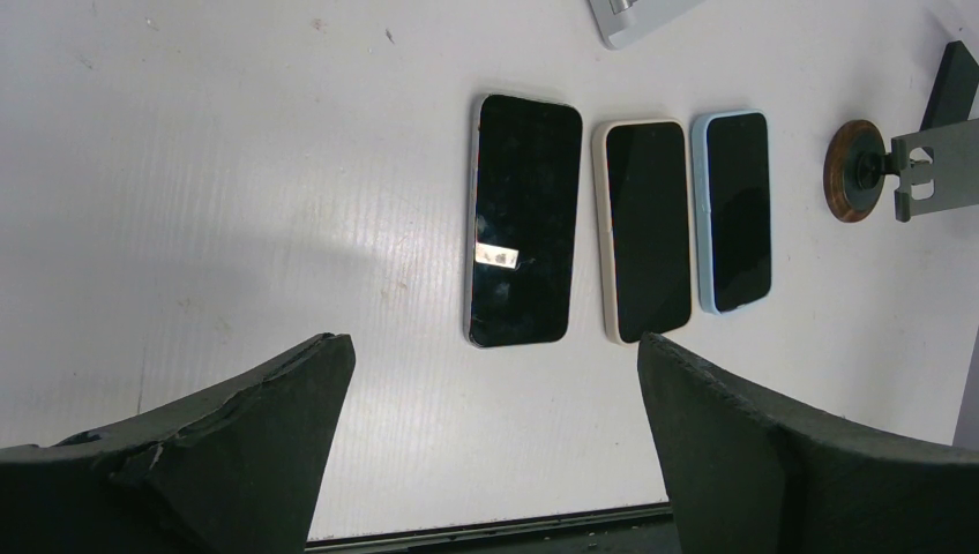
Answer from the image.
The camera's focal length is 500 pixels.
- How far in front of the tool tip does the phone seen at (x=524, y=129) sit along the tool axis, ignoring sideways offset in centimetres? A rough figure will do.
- 17 centimeters.
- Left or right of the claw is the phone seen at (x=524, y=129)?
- Right.
